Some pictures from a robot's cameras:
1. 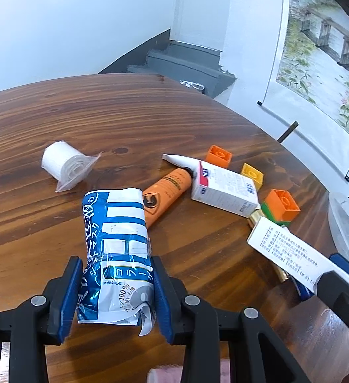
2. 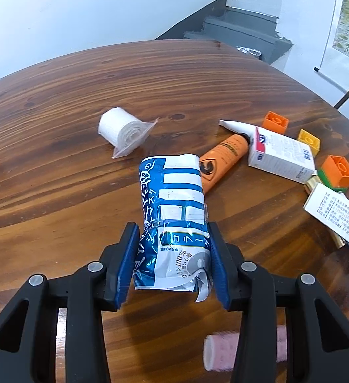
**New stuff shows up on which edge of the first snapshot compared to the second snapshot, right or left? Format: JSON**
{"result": "right"}

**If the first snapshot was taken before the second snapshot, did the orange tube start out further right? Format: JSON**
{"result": "no"}

